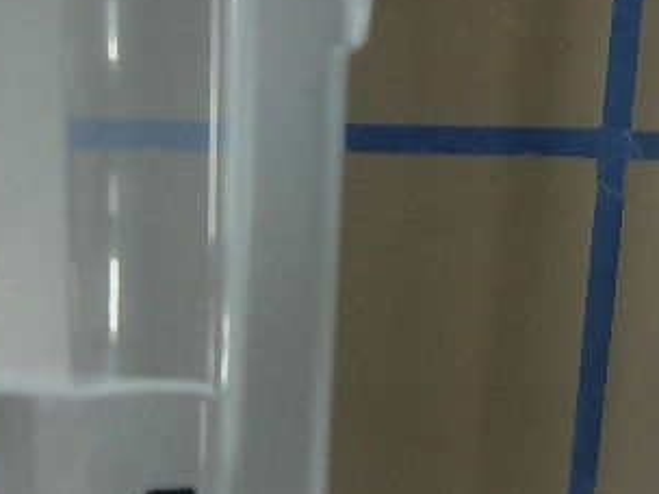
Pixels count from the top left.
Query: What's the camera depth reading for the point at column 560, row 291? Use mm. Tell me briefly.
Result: Close to 346 millimeters.
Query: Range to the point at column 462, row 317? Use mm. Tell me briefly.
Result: Roughly 350 millimeters from the viewpoint.
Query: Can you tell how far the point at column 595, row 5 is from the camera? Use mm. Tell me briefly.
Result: Looks like 310 millimeters.
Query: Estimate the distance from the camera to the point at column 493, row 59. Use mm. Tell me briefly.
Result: Somewhere near 317 millimeters.
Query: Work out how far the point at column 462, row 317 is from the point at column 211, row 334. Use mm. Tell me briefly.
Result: Estimated: 86 millimeters.
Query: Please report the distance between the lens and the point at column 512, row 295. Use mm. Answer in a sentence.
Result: It's about 347 millimeters away.
